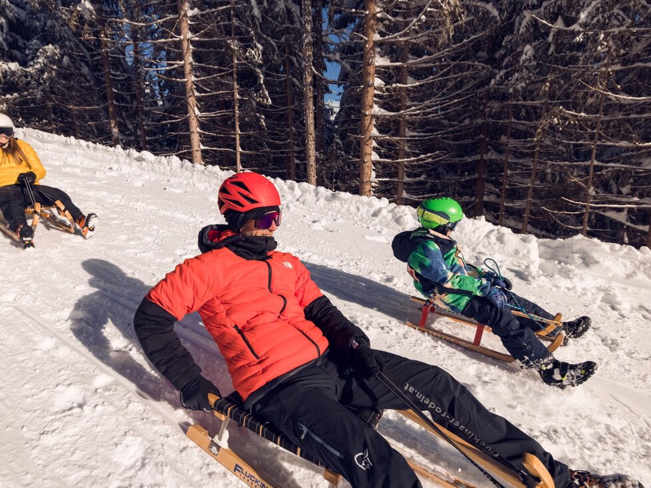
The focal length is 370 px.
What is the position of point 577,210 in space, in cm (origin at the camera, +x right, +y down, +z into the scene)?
(932, -124, 1410)

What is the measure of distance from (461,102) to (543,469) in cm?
1572

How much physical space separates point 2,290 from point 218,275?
305cm

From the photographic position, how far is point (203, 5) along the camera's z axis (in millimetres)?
16423

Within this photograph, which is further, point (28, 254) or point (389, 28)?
point (389, 28)

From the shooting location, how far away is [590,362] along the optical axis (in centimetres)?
315

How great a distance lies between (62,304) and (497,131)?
662 inches

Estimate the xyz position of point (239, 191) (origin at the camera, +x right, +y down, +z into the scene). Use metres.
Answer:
(-0.60, -0.36, 2.57)

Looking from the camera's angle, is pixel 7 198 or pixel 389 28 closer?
pixel 7 198

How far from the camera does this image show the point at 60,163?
10410mm

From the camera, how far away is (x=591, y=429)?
9.30ft

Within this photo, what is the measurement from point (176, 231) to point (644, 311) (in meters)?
6.72

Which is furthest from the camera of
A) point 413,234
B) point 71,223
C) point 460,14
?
point 460,14

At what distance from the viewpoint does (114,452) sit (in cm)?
225

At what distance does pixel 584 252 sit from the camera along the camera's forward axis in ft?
19.8

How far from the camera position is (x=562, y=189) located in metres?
14.3

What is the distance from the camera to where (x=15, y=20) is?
2425cm

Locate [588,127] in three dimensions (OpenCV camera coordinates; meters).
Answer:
(9.30, -4.13, 13.48)

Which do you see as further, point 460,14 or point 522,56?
point 522,56

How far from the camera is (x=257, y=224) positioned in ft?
8.62

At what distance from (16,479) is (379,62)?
11671 mm

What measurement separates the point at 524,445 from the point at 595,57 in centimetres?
1274

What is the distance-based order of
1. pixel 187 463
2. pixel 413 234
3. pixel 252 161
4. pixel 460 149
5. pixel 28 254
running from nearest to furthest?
pixel 187 463, pixel 413 234, pixel 28 254, pixel 460 149, pixel 252 161
